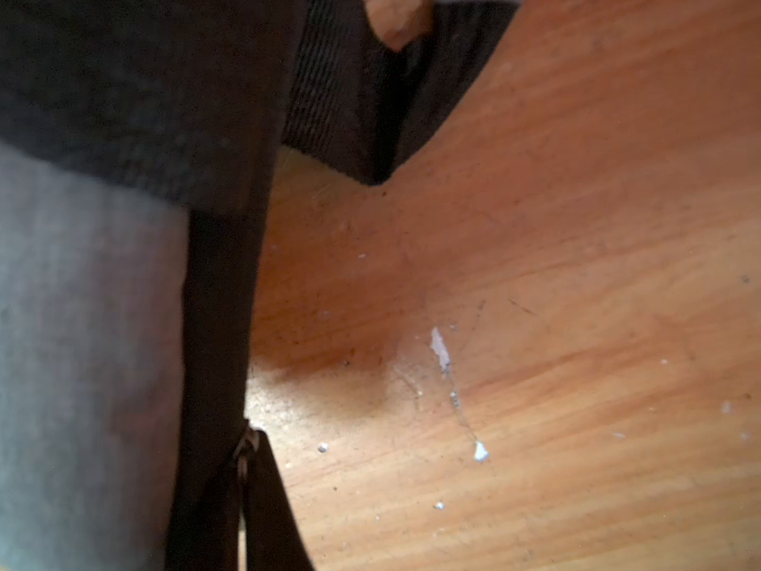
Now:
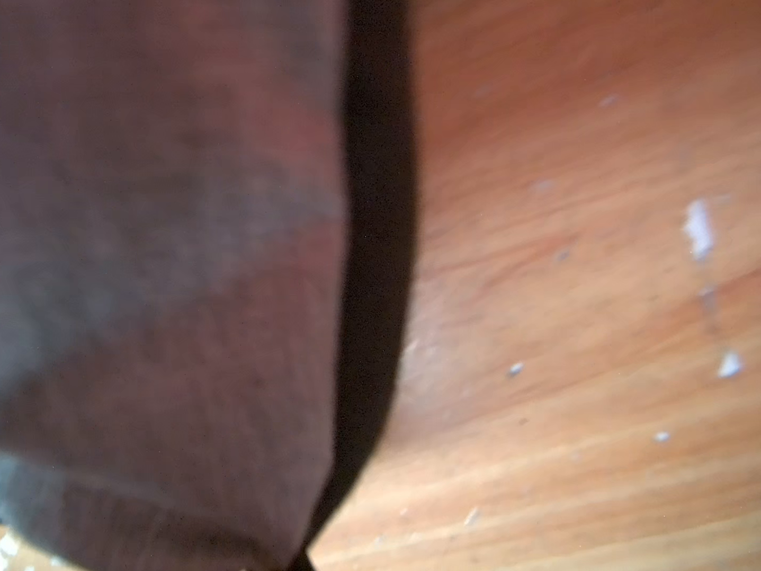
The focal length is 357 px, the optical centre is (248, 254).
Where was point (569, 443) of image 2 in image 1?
[371, 507]
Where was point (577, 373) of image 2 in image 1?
[370, 452]
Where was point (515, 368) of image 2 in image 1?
[324, 447]
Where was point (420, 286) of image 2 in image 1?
[249, 380]
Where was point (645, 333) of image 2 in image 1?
[415, 424]
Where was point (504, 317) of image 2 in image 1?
[311, 407]
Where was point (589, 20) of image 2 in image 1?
[341, 203]
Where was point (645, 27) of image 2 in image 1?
[379, 208]
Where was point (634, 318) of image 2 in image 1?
[405, 412]
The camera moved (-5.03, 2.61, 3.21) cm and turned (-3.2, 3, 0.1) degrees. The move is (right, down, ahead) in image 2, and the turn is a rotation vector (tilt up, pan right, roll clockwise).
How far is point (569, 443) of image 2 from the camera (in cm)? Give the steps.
In image 1: (371, 507)
Lens distortion: small, but non-square pixels can throw off triangulation
Estimated depth ≈ 9.5 cm
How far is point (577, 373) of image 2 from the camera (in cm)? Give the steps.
In image 1: (370, 452)
Lens distortion: small, but non-square pixels can throw off triangulation
Estimated depth ≈ 9.1 cm
